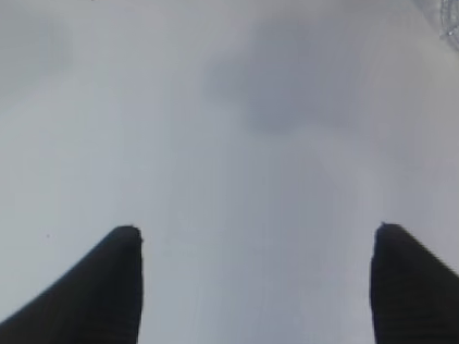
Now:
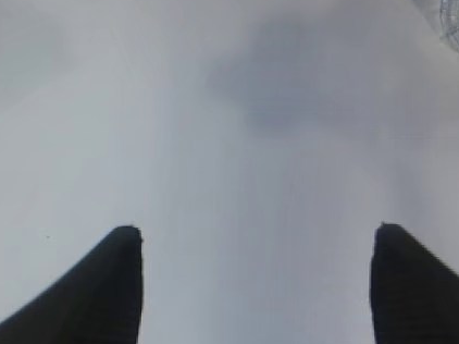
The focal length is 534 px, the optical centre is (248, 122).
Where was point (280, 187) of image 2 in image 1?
[279, 187]
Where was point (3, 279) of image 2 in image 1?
[2, 279]
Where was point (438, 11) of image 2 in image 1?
[439, 10]
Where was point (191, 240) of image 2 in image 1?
[191, 240]
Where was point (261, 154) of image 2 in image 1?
[261, 154]
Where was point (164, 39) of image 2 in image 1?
[164, 39]
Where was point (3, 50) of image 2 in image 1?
[2, 50]
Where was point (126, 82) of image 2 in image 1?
[125, 82]
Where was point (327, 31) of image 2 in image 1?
[327, 30]
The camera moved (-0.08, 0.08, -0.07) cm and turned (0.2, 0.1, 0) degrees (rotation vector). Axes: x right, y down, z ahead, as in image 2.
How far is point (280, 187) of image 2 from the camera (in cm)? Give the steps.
Same point in image 1: (279, 187)
Lens distortion: small
With the camera's turn undone = (279, 187) rotated by (-0.2, -0.1, 0) degrees = (278, 189)
Shift in x = 278 − 280 = -2 px, too small to triangulate
Depth by eye ≈ 28.8 cm
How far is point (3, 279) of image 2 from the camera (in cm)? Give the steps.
Same point in image 1: (2, 279)
Lens distortion: small
With the camera's turn undone = (2, 279) rotated by (-0.2, -0.1, 0) degrees = (1, 281)
Shift in x = 1 − 3 = -2 px, too small to triangulate
Depth by eye ≈ 25.9 cm
